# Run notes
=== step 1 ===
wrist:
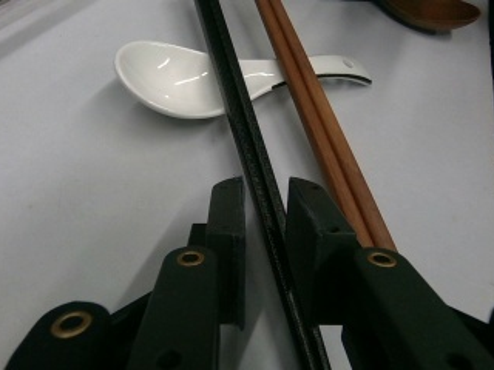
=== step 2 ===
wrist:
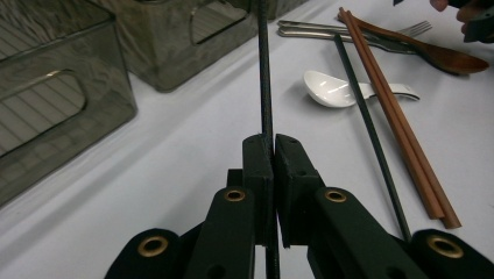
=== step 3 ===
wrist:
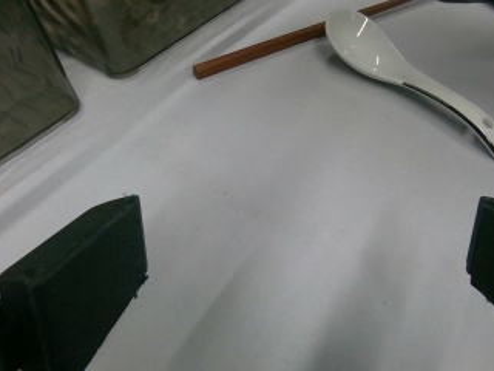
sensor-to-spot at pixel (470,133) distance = 179 millimetres.
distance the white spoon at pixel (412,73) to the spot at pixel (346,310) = 148 millimetres.
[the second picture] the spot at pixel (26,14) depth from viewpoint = 215 millimetres.
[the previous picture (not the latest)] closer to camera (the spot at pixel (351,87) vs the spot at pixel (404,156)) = The spot at pixel (404,156).
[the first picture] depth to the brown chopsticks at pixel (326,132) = 140 millimetres.
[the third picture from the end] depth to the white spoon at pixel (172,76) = 140 millimetres.
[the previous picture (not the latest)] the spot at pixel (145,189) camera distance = 162 millimetres.
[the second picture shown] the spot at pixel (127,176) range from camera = 165 millimetres.
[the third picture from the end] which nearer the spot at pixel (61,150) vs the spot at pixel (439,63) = The spot at pixel (61,150).
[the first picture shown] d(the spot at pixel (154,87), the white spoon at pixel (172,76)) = 12 millimetres.
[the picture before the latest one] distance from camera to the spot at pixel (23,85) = 119 millimetres.
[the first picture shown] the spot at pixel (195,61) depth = 147 millimetres.
